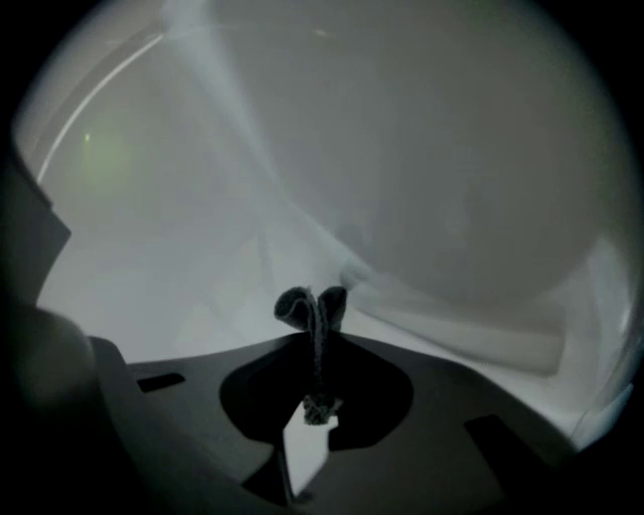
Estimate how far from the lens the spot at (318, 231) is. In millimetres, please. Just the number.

157

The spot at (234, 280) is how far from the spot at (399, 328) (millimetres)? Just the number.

179

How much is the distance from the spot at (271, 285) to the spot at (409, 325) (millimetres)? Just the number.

149

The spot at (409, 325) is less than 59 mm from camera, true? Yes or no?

No.

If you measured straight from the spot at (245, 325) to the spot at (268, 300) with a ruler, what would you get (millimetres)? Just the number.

36

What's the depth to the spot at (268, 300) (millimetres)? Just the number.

142

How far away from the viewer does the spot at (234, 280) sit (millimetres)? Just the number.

144

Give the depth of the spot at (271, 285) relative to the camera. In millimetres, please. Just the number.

145

